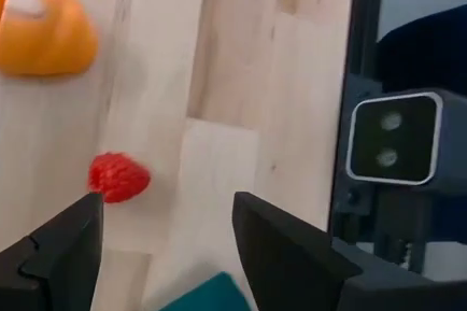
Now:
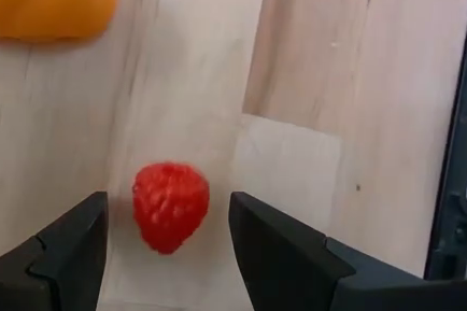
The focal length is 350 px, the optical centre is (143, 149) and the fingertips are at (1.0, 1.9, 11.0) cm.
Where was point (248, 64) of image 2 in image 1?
[188, 85]
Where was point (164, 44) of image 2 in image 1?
[130, 74]
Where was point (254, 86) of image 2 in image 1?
[194, 99]
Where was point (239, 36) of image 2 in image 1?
[181, 67]
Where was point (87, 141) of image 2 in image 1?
[80, 141]
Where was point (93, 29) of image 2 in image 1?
[82, 67]
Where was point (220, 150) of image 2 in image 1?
[171, 143]
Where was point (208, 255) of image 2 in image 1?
[162, 210]
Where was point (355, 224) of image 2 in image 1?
[273, 193]
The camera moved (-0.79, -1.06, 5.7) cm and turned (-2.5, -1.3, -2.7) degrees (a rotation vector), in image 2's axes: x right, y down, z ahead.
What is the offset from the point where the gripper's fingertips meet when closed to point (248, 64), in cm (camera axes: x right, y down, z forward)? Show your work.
Same point in image 1: (188, 85)
Lens distortion: small
Without the rotation = (188, 85) rotated by (2.5, 1.3, 2.7) degrees = (200, 71)
Disparity in x = 200 - 248 = -48 px
Pixels from centre = 200 - 143 = 57 px
Depth = (focal length · move right - pixels from centre · move ahead) / disparity = (350 · (-0.79) - 57 · 5.7) / (-48) = (-276.5 - 324.9) / (-48) = -601.4 / (-48) = 12.5 cm
Right of the camera = (x - centre x) · depth / focal length = (248 - 143) · 12.5 / 350 = 3.8 cm
Down from the camera = (y - centre y) · depth / focal length = (64 - 149) · 12.5 / 350 = -3.0 cm
Offset = (right, down, depth) - fingertips = (3.8, -3.0, 12.5) - (1.0, 1.9, 11.0) = (2.8, -4.9, 1.5) cm
Between the fingers? no
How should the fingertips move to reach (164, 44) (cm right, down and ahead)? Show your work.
Same point in image 1: (130, 74)
Lens distortion: small
Without the rotation = (130, 74) rotated by (2.5, 1.3, 2.7) degrees = (142, 58)
Disparity in x = 142 - 164 = -22 px
Pixels from centre = 142 - 143 = -1 px
Depth = (focal length · move right - pixels from centre · move ahead) / disparity = (350 · (-0.79) - (-1) · 5.7) / (-22) = (-276.5 - (-5.7)) / (-22) = -270.8 / (-22) = 12.3 cm
Right of the camera = (x - centre x) · depth / focal length = (164 - 143) · 12.3 / 350 = 0.7 cm
Down from the camera = (y - centre y) · depth / focal length = (44 - 149) · 12.3 / 350 = -3.7 cm
Offset = (right, down, depth) - fingertips = (0.7, -3.7, 12.3) - (1.0, 1.9, 11.0) = (-0.3, -5.6, 1.3) cm
Between the fingers? no
